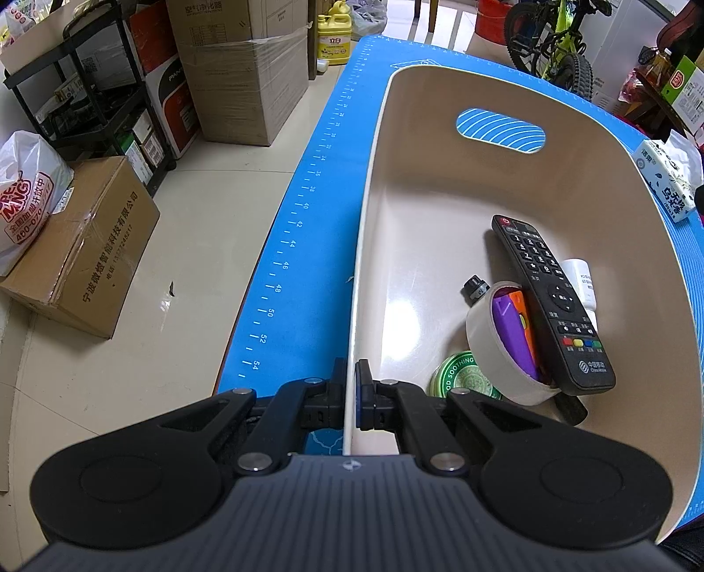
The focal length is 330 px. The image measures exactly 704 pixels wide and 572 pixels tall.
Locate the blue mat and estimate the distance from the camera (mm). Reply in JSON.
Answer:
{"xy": [303, 229], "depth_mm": 255}

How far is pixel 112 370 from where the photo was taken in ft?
2.036

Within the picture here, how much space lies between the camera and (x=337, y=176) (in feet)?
0.921

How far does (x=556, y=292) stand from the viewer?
19.0 centimetres

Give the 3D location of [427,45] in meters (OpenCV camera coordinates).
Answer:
(0.126, -0.407, 0.432)

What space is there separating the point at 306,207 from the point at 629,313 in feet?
0.880

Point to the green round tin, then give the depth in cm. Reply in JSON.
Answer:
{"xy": [458, 379], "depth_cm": 19.8}

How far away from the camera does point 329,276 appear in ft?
0.783

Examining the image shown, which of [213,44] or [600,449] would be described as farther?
[213,44]

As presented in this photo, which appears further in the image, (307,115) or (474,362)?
(307,115)

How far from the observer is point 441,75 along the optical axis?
190 mm

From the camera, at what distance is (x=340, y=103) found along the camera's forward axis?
0.334m

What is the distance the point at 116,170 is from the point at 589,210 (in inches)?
33.74

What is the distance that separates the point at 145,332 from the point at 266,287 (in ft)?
2.054

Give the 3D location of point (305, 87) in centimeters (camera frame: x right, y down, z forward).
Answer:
(-17.5, -73.9, 104.2)

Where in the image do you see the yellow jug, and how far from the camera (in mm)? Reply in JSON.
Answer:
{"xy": [333, 42], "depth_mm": 1061}

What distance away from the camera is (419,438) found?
66 mm

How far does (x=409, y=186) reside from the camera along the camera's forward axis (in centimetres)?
27.3

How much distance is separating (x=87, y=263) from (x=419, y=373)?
2.296 ft

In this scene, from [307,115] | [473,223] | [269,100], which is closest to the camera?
[473,223]

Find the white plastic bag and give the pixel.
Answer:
(26,201)
